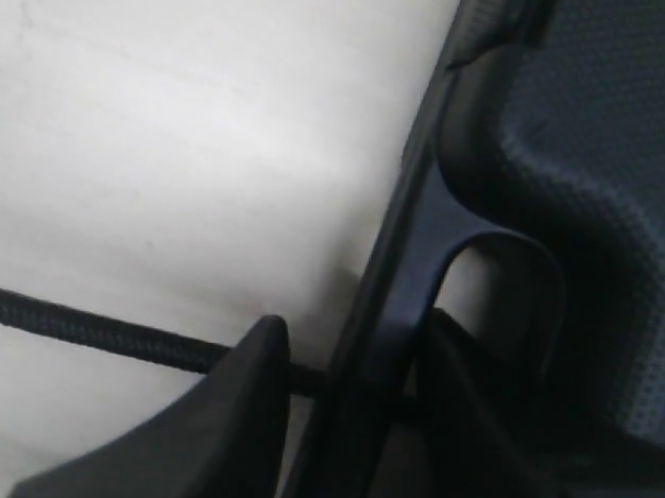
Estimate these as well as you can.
Please report the distance between the lens and point <409, 91>. Give it in m. Tell me briefly. Maybe 0.136 meters.
depth from camera for point <316, 321>
Give it in m. Tell me briefly. Close to 0.135 meters.
how much behind point <558, 80> is point <117, 291>
Give it in m. Tell me briefly. Looks like 0.029 meters.
How far away from the viewer does point <199, 203> sit? Give it in m. Tell me briefly. About 0.129 meters from the camera.
Tell me the distance between the camera and point <587, 187>. Give it in m. Tell me briefly. 0.099 meters or so.
What's the camera's distance to point <553, 368>? Give it in m. Answer in a sentence. Its depth is about 0.111 meters.
